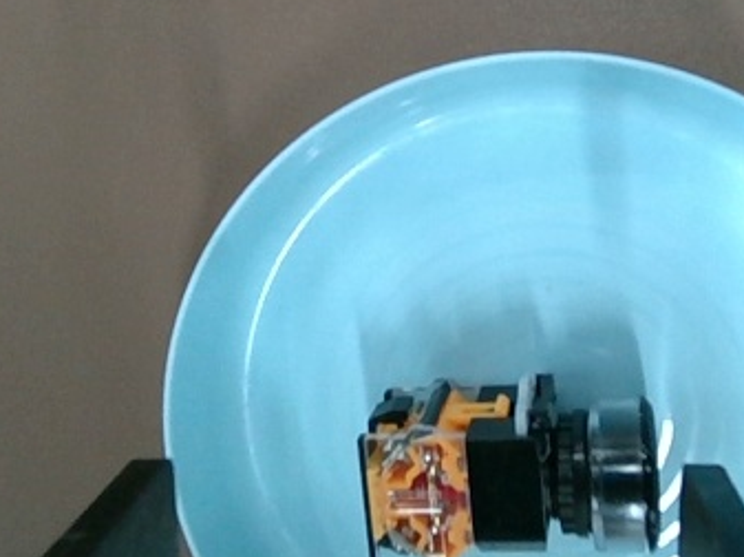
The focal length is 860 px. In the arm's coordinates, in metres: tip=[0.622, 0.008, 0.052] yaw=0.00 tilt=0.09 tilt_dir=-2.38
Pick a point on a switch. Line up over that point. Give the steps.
Switch: at (508, 469)
Where the gripper would land: (443, 444)
Offset right in the picture ≈ 0.015 m
Offset up in the picture ≈ -0.004 m
Picture right, in the arm's axes = (cos(yaw), sin(yaw)) = (cos(0.00), sin(0.00)) = (1.000, 0.000)
Picture up, in the arm's axes = (-sin(yaw), cos(yaw)) = (0.000, 1.000)
Move = offset right * picture right + offset up * picture up = 0.015 * (1.000, 0.000) + (-0.004) * (0.000, 1.000) = (0.015, -0.004) m
New position = tip + move = (0.622, 0.008) + (0.015, -0.004) = (0.637, 0.004) m
Length of the move = sqrt(0.015^2 + (-0.004)^2) = 0.016 m
Lined up before the move (within 0.02 m)? 0.016 < 0.02, so yes
